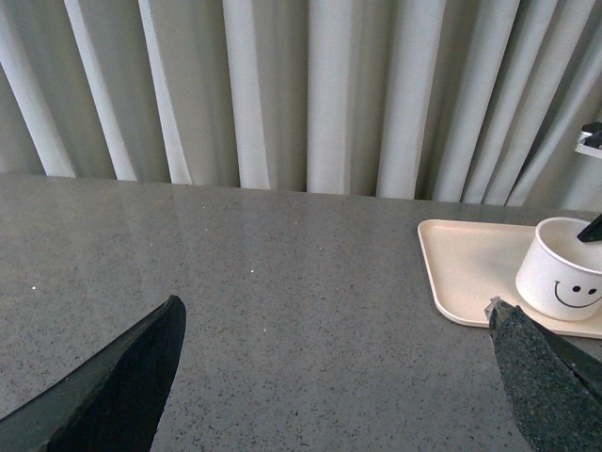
Is the separation between point (427, 296) and the camera under 96 centimeters? Answer yes or no. -> yes
Is the separation between point (585, 346) and the camera under 100 centimeters? Answer yes or no. -> yes
Is the separation between point (175, 260) and the camera under 30 centimeters? Answer yes or no. -> no
Is the separation between point (82, 59) and the camera under 40 centimeters? Answer yes or no. -> no
Is the separation between point (35, 126) and the camera under 36 centimeters? Answer yes or no. -> no
Is the separation between point (420, 35) and the camera under 80 centimeters? Answer yes or no. -> yes
